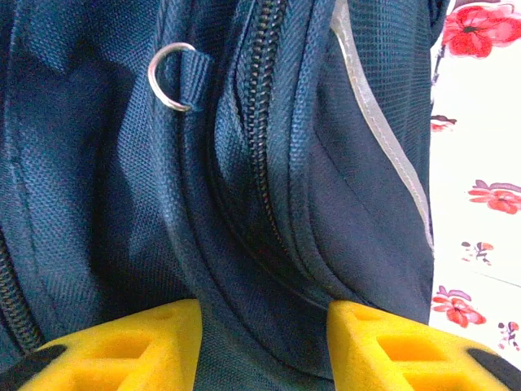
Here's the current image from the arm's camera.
To reach the backpack at (266,199), does the dark zipper at (22,326) need to go left or right, judging by the image?
A. right
B. left
A

To place the dark zipper at (22,326) at the backpack at (266,199), would a person move it down or up in the picture?
A. up
B. down
A

